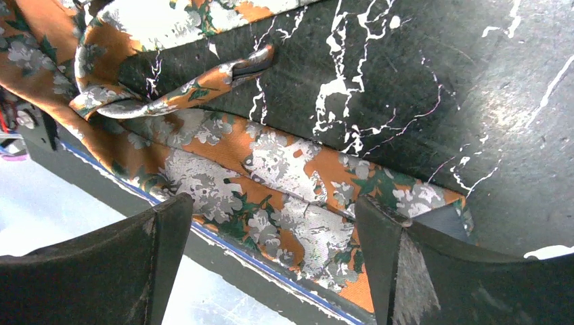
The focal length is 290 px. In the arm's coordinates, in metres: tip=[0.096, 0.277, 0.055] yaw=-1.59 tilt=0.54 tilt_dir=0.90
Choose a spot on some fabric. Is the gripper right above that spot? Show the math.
Fabric: at (273, 186)
Going straight down, the gripper lands at: (296, 169)
Error right in the picture: about -0.013 m
Error up in the picture: about -0.011 m
Picture right, in the arm's axes = (cos(yaw), sin(yaw)) = (cos(-1.59), sin(-1.59)) = (-0.019, -1.000)
Picture up, in the arm's axes = (-sin(yaw), cos(yaw)) = (1.000, -0.019)
Move = error right * picture right + error up * picture up = -0.013 * (-0.019, -1.000) + (-0.011) * (1.000, -0.019) = (-0.011, 0.013) m
New position = tip + move = (0.096, 0.277) + (-0.011, 0.013) = (0.085, 0.290) m
Length of the move = sqrt((-0.011)^2 + 0.013^2) = 0.017 m
Lined up (within 0.02 m)? 0.017 < 0.02, so yes
